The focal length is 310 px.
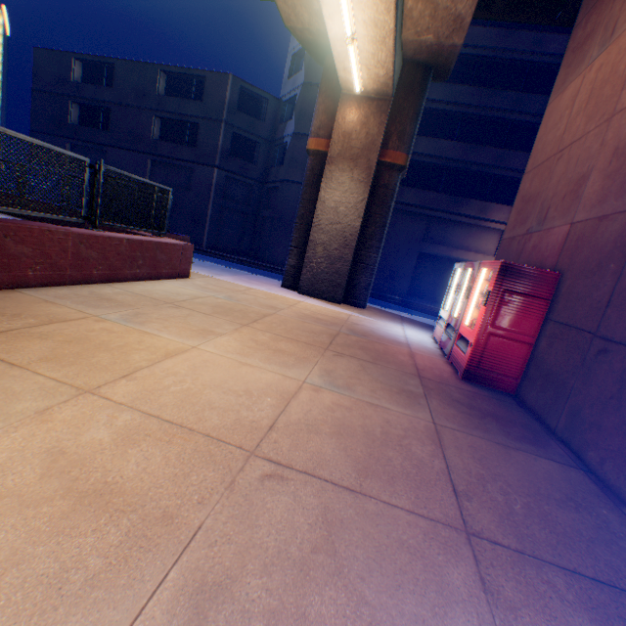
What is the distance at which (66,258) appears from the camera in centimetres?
518

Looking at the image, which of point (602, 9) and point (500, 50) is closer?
point (602, 9)

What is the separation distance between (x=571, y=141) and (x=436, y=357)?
14.8ft

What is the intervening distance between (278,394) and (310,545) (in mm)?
1669

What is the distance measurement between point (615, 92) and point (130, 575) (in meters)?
7.53

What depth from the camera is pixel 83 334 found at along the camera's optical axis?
3.63 meters

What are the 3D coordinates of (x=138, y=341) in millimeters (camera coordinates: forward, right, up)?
(3764, -2099, -347)

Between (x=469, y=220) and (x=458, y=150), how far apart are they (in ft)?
13.8

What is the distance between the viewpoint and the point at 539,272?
189 inches

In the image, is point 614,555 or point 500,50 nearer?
point 614,555

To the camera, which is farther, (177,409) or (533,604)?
(177,409)

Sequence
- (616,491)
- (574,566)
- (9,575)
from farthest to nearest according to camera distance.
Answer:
(616,491), (574,566), (9,575)

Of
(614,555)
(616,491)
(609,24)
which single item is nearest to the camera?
(614,555)

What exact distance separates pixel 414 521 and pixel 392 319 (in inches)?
319

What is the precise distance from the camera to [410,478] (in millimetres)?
2432

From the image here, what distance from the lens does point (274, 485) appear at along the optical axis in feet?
6.72

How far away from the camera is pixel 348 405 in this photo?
134 inches

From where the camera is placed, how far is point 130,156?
2358 centimetres

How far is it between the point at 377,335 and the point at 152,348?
4725mm

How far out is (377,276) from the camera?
2111 cm

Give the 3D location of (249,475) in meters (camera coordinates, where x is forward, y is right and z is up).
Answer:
(2.08, -0.42, -1.08)

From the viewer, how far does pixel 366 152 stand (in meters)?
9.38

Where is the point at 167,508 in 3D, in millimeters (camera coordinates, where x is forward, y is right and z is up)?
(1716, -796, -1070)
